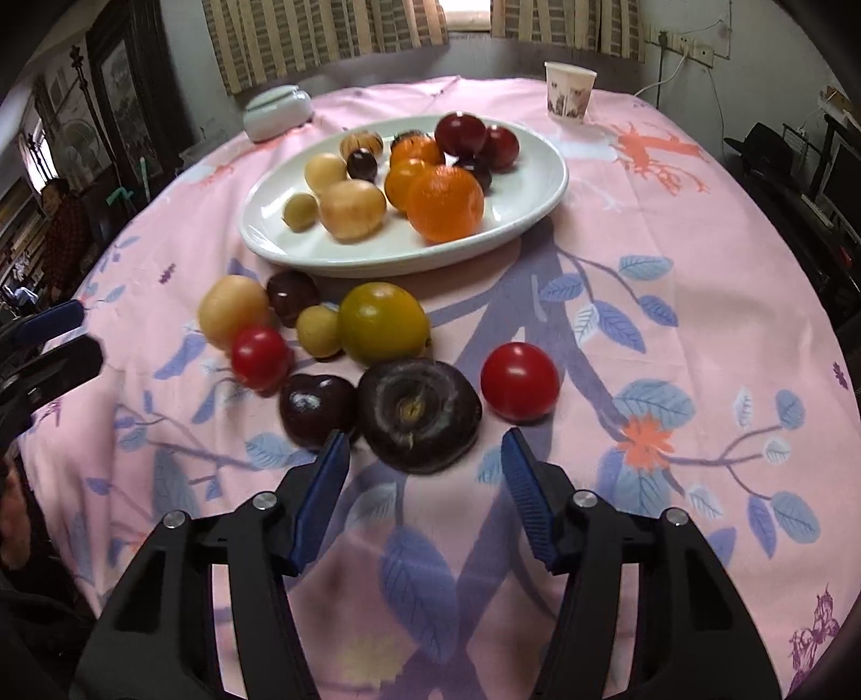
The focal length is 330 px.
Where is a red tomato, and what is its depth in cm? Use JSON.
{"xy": [519, 381], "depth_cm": 11.8}
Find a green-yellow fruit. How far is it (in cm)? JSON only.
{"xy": [384, 322], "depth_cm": 13.4}
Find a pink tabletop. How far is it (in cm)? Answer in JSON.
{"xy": [672, 258], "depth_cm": 16.5}
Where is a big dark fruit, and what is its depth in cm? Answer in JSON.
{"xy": [420, 414], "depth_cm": 11.8}
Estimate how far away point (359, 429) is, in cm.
12.8
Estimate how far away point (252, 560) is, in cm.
5.3
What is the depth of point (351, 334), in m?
0.140
